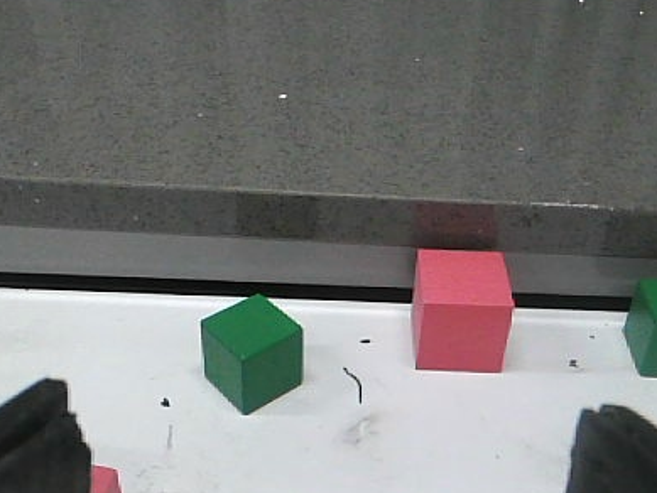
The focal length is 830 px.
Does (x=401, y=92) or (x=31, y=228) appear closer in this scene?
(x=31, y=228)

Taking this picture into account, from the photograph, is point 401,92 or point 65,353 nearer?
point 65,353

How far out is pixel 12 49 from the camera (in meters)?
0.749

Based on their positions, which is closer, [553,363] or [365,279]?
[553,363]

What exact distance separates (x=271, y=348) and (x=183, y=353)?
3.50 inches

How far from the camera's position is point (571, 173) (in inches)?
23.58

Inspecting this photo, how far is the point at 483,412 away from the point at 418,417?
43 mm

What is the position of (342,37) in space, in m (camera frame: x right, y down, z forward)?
(0.013, -0.200, 0.798)

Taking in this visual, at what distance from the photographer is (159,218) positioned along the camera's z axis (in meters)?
0.588

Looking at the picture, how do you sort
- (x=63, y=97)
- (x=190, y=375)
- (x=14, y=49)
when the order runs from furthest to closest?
(x=14, y=49), (x=63, y=97), (x=190, y=375)

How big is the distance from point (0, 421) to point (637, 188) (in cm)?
55.6

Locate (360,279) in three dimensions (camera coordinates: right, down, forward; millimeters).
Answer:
(24, 25, 614)

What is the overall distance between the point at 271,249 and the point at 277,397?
4.55 inches

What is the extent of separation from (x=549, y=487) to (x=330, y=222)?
22.7cm

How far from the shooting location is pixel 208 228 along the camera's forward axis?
591mm

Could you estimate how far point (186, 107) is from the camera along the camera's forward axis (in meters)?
0.669

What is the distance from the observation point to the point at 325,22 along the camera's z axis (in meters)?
0.830

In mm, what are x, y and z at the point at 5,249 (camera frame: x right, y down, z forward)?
(-235, 2, 613)

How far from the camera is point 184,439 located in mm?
508

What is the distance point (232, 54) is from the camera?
75.7cm

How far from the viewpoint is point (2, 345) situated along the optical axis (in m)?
0.574

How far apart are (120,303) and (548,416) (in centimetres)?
31.3

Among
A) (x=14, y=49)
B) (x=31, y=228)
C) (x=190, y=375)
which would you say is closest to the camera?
(x=190, y=375)
